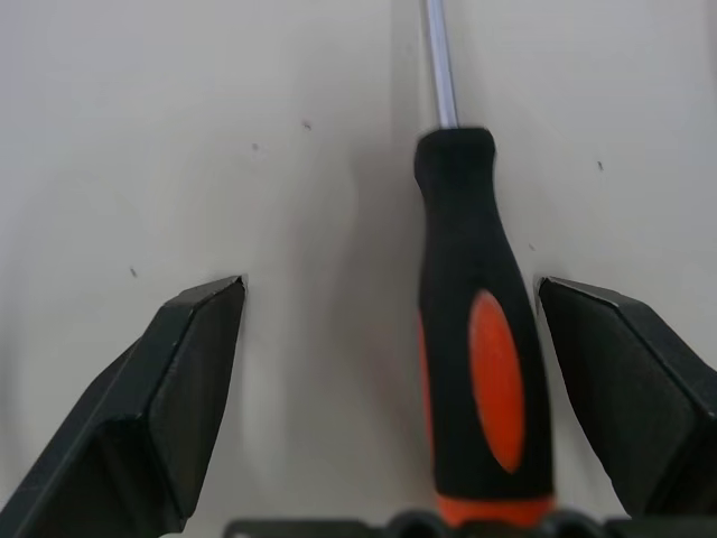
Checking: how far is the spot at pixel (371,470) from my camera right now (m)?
0.093 m

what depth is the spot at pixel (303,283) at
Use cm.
10.1 cm

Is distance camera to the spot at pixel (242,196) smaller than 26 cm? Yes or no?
yes

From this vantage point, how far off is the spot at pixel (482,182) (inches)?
3.7 in

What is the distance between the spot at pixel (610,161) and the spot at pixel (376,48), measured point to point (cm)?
6.4 cm

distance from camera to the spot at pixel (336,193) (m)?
0.105 m

